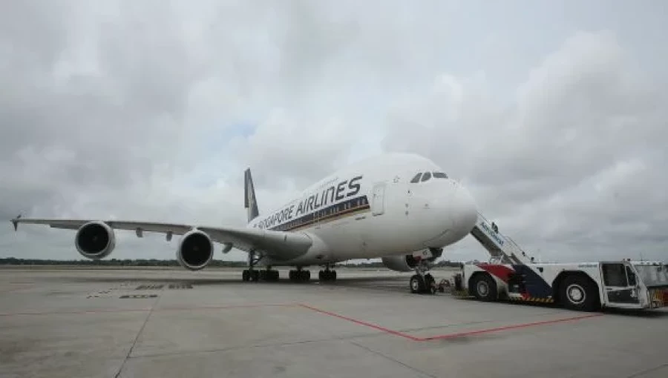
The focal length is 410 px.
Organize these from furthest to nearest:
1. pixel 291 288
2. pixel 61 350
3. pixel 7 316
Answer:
pixel 291 288, pixel 7 316, pixel 61 350

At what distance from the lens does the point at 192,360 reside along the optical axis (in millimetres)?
4422

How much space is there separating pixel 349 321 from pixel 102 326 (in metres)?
3.96

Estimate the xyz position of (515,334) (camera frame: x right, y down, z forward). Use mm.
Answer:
(2665, 2142, 6070)

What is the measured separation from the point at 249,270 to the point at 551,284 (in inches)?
589

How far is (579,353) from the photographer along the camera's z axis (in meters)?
4.89

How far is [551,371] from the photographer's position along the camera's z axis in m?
4.12

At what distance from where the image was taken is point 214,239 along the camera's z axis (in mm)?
20078

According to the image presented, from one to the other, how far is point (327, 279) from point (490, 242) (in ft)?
31.0

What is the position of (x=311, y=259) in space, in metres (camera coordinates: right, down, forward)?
(-1.03, 3.22, 18.80)

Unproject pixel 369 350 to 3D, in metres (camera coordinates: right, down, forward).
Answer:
(0.42, 1.94, 4.97)

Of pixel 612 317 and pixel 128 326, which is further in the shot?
pixel 612 317

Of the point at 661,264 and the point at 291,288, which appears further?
the point at 291,288

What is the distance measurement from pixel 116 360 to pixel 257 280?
17.0m

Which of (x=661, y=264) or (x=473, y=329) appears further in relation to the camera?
(x=661, y=264)

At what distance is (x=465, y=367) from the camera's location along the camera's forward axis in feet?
13.9

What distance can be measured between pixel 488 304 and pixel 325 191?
29.9 feet

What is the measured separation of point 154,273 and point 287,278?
63.3 feet

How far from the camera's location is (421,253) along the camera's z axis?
42.2ft

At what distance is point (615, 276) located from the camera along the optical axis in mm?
8930

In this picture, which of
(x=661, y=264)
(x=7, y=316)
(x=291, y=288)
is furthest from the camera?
(x=291, y=288)

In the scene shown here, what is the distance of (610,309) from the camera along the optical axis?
984 cm

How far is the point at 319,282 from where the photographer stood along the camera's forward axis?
20.4 metres
